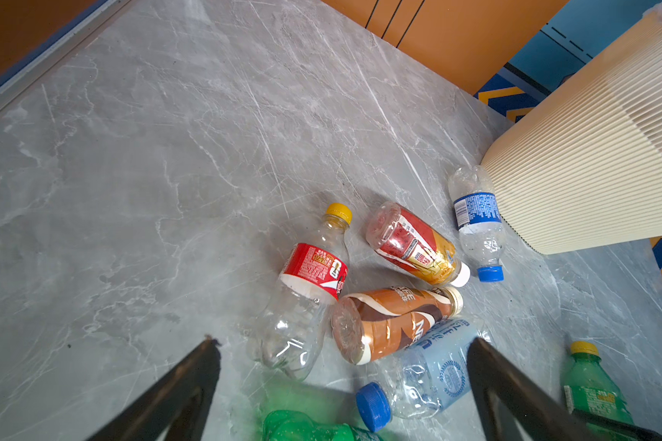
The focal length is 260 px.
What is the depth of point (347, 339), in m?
0.24
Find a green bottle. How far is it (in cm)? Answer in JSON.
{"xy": [595, 395], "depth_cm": 32.8}
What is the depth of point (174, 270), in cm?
24.3
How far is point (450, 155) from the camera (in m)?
0.46
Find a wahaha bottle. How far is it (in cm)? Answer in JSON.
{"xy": [285, 342], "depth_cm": 20.3}
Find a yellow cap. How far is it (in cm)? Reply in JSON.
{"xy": [339, 210], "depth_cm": 28.3}
